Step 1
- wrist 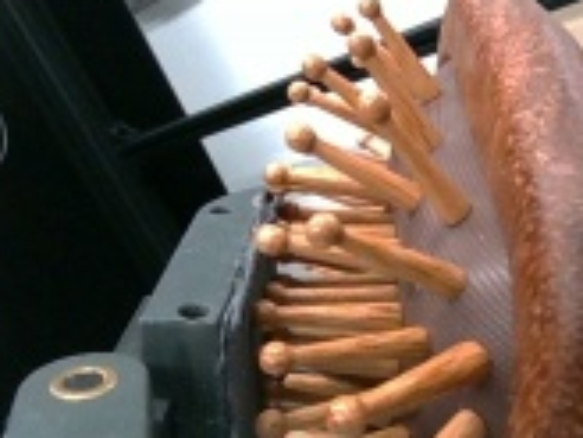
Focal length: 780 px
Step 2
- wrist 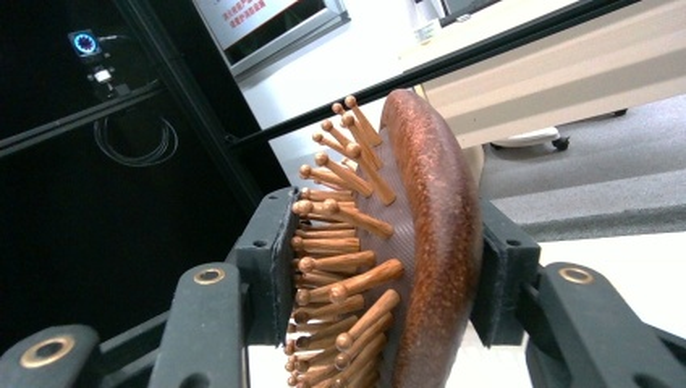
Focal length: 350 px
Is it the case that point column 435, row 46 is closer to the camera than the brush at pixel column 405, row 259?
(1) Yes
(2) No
(2) No
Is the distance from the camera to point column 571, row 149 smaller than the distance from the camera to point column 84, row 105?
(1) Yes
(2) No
(2) No
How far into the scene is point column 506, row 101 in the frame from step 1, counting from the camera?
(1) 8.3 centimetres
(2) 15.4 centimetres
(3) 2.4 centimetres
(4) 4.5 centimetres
(1) 8.3 centimetres
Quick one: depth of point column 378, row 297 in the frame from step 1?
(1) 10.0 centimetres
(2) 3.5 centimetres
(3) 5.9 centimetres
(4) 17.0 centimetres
(1) 10.0 centimetres
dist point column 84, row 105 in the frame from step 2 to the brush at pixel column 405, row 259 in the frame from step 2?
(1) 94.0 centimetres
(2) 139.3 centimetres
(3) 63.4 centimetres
(2) 139.3 centimetres
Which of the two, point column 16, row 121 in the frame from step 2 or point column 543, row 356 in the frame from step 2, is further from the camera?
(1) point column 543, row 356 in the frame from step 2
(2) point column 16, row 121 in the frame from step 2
(2) point column 16, row 121 in the frame from step 2
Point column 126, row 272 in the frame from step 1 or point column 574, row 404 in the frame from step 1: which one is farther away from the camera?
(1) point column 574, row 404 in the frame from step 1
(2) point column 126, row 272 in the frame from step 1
(2) point column 126, row 272 in the frame from step 1
